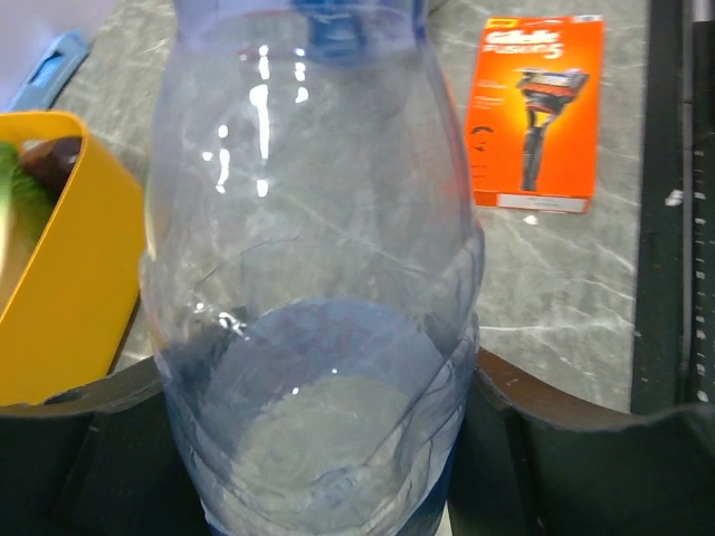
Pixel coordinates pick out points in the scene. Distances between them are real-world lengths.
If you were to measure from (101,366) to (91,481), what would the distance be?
35.4 centimetres

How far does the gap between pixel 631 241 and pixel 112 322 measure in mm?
413

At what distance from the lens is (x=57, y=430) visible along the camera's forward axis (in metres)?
0.055

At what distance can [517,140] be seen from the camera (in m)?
0.341

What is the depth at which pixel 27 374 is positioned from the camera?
0.983ft

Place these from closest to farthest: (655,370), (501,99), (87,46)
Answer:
(655,370)
(501,99)
(87,46)

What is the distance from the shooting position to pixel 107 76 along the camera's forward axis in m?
0.581

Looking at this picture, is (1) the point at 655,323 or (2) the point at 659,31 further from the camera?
(2) the point at 659,31

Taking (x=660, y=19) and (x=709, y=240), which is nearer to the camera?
(x=709, y=240)

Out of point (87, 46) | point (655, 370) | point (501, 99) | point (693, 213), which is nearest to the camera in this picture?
point (655, 370)

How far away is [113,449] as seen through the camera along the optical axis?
6.6 centimetres

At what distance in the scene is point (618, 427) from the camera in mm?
45

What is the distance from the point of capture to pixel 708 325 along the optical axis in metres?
0.273

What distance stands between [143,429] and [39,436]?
24mm

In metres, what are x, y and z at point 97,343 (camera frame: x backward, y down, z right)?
(-0.356, 0.060, -0.212)

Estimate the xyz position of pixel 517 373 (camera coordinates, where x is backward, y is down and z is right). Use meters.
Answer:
(-0.093, 0.022, 0.034)

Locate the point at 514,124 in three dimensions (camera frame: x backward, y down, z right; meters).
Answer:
(-0.348, -0.117, 0.127)

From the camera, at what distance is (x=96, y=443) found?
2.46 inches

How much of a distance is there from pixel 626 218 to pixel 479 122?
0.134 m

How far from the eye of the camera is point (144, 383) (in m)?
0.086

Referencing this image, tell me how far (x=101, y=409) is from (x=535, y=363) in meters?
0.279

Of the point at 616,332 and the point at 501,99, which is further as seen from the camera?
the point at 501,99

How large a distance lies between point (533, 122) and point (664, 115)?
10.6cm
